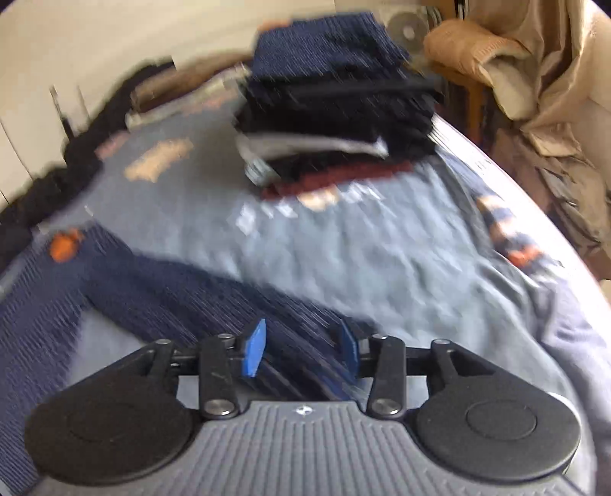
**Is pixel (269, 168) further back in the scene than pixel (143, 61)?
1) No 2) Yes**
1)

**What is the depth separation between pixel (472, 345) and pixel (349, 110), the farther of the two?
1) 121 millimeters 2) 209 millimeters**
1)

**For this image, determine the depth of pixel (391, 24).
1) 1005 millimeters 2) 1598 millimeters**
1)

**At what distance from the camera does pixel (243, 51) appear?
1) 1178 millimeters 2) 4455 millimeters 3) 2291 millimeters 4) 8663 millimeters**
1)

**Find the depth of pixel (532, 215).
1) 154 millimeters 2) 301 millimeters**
2)

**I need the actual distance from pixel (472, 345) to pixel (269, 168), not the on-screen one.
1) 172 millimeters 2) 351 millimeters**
2)

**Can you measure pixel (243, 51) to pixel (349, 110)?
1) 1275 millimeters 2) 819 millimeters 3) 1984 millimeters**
1)

